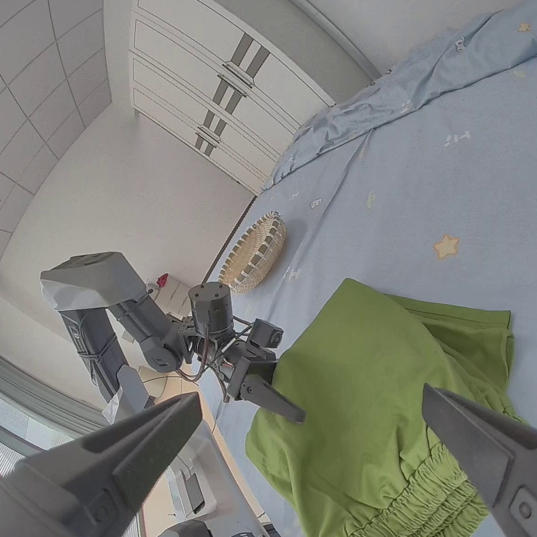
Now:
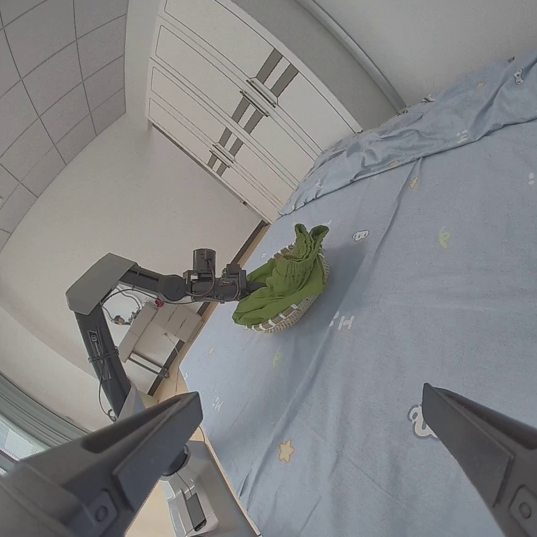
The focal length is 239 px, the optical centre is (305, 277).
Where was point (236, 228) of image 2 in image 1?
[228, 204]
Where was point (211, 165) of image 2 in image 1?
[198, 146]
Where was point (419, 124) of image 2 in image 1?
[374, 97]
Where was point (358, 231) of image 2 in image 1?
[314, 200]
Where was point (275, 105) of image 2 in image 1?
[252, 86]
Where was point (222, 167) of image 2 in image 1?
[209, 148]
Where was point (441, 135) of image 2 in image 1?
[388, 106]
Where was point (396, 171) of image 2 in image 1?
[352, 142]
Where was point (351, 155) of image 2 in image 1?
[317, 130]
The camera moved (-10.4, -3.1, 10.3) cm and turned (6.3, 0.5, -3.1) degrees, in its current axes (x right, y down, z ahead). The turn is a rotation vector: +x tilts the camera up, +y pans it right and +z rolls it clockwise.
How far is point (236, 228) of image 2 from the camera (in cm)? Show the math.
Same point in image 1: (228, 204)
Lens distortion: small
Without the rotation = (228, 204) rotated by (-6.3, -0.5, 3.1) degrees = (231, 228)
Disparity in x = 231 - 236 = -5 px, too small to triangulate
Depth ≈ 361.7 cm
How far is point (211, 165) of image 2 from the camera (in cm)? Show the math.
Same point in image 1: (198, 146)
Lens distortion: too large to triangulate
Depth ≈ 214.5 cm
